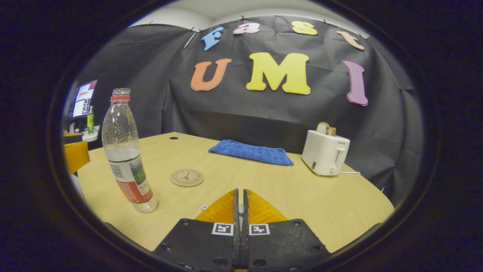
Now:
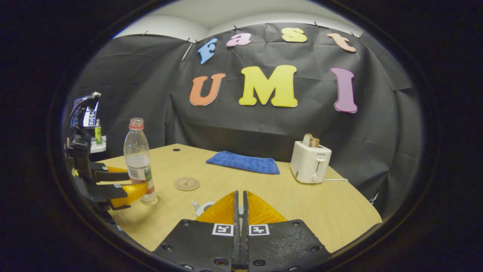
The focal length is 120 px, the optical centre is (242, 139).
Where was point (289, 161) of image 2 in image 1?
[300, 152]
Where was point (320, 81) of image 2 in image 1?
[332, 71]
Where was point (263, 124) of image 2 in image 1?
[273, 111]
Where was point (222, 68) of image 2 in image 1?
[228, 54]
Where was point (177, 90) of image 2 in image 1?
[178, 76]
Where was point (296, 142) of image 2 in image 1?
[310, 131]
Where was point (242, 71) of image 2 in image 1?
[250, 56]
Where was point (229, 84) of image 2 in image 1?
[235, 69]
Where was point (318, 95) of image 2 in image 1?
[331, 84]
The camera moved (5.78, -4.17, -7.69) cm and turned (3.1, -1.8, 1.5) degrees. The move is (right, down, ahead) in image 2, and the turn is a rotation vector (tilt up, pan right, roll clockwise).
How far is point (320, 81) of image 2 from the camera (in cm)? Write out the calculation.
In image 1: (332, 71)
Lens distortion: too large to triangulate
Depth ≈ 49.5 cm
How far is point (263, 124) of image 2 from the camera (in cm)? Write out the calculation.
In image 1: (273, 111)
Lens distortion: too large to triangulate
Depth ≈ 69.0 cm
